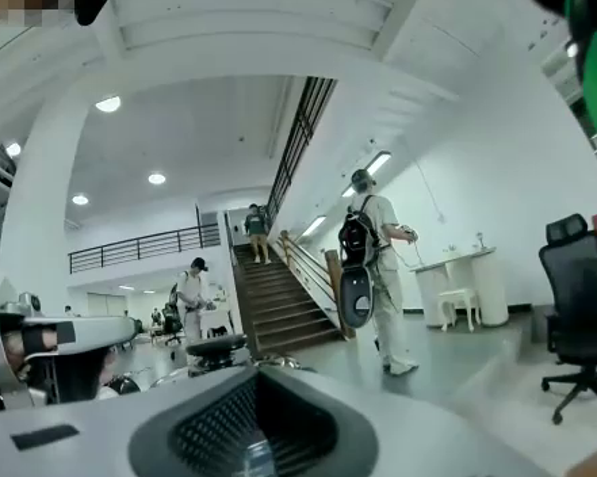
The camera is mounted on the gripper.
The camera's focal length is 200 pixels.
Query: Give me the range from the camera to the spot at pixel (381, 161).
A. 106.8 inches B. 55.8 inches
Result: A
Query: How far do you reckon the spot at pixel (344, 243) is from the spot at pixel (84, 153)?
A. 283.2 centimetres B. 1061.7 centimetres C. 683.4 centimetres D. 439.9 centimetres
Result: C
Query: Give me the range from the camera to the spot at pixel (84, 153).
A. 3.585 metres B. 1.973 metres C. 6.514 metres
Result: A
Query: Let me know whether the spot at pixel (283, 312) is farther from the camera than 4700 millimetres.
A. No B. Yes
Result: A
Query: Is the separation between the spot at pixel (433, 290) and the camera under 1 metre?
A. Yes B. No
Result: B
